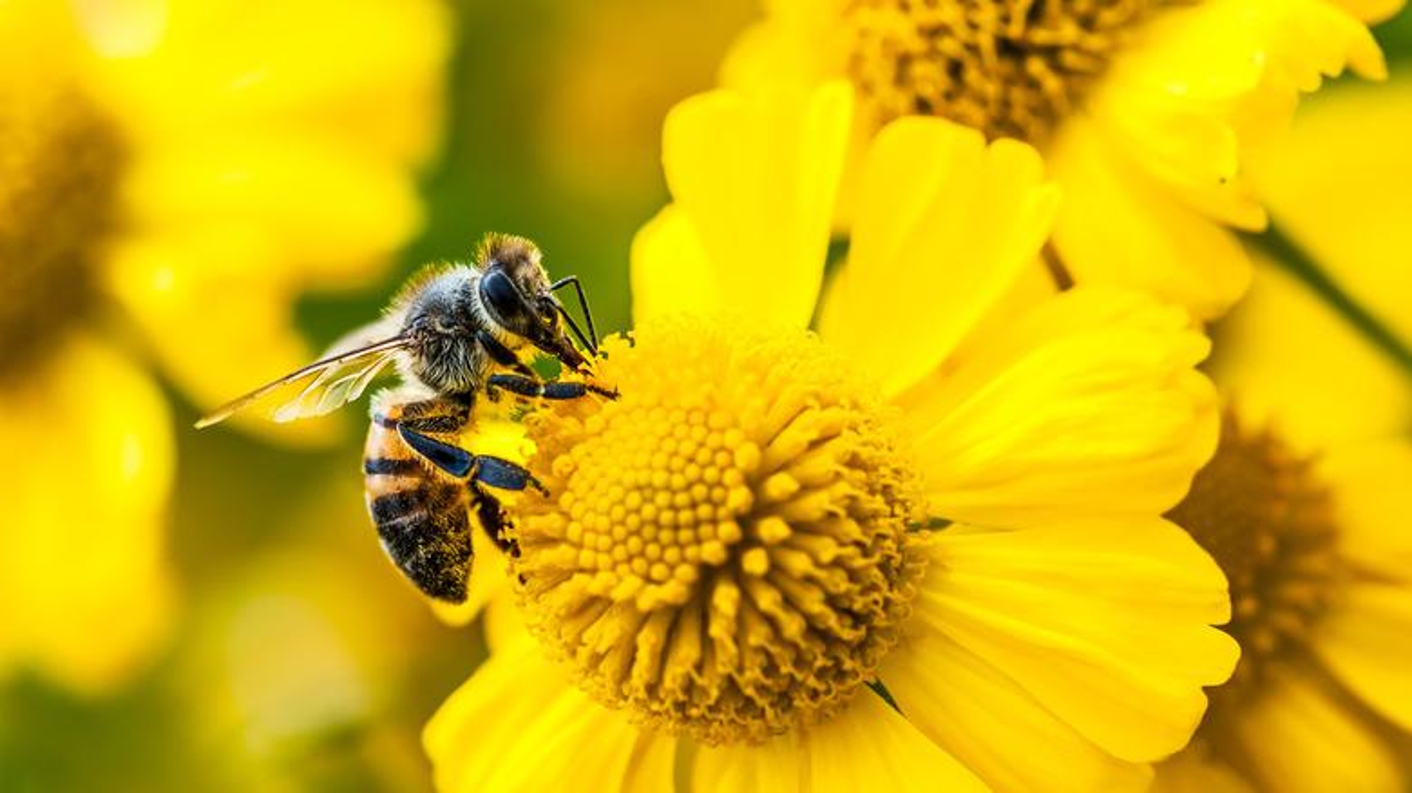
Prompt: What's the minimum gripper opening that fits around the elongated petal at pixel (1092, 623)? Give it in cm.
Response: 0.7

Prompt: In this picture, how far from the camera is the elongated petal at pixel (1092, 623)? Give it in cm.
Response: 9.9

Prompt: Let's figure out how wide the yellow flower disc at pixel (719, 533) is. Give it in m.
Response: 0.015

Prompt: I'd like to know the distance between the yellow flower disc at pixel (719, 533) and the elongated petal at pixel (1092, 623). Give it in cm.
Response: 1.3

